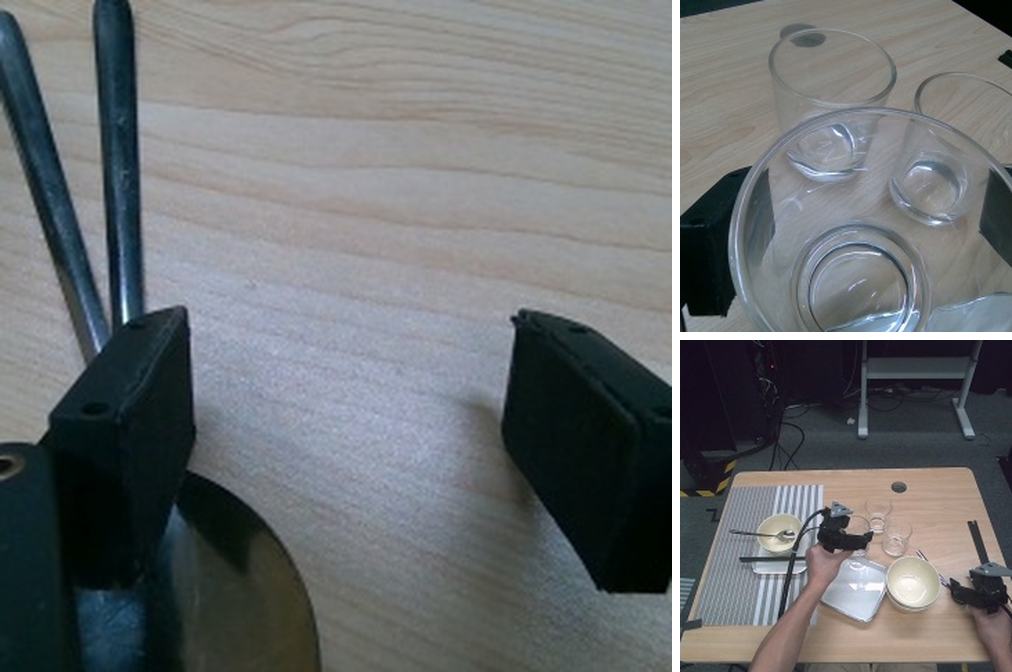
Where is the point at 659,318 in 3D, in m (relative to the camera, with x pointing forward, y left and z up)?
(0.123, -0.063, 0.004)

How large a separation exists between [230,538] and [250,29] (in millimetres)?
134

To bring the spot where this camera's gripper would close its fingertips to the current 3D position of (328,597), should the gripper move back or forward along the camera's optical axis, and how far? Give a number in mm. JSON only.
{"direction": "back", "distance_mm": 19}

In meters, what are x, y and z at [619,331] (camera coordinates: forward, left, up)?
(0.121, -0.055, 0.001)

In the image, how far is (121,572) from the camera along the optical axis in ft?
0.23

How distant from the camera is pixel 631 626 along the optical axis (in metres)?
0.10

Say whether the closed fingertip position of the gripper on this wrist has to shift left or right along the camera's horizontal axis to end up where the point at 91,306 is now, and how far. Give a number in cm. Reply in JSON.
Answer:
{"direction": "left", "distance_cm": 5.0}

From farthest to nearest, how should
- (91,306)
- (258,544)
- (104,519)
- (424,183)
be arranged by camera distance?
(424,183) → (91,306) → (258,544) → (104,519)

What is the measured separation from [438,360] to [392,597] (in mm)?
43

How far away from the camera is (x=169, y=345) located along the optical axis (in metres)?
0.08

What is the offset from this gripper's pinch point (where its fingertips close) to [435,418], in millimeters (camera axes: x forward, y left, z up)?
(-3, -15, -8)

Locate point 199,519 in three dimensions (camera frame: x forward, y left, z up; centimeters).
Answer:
(8.9, 2.0, -2.7)

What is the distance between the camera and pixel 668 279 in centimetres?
12.8

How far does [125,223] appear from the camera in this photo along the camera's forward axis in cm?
12.7

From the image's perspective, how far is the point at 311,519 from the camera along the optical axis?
0.326 feet

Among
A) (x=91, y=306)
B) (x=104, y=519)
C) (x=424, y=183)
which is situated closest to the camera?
(x=104, y=519)

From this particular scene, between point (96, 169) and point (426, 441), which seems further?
point (96, 169)

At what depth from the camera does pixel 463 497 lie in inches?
4.06

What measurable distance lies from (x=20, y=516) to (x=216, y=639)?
35 mm

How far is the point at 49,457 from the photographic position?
63 millimetres

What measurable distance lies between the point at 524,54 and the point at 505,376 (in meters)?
0.10

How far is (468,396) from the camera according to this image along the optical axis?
11.2 centimetres

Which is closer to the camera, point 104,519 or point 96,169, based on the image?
point 104,519

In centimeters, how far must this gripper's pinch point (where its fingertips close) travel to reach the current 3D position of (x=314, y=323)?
1.2

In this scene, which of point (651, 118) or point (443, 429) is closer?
point (443, 429)

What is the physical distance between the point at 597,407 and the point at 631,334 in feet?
0.19

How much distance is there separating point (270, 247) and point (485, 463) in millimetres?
60
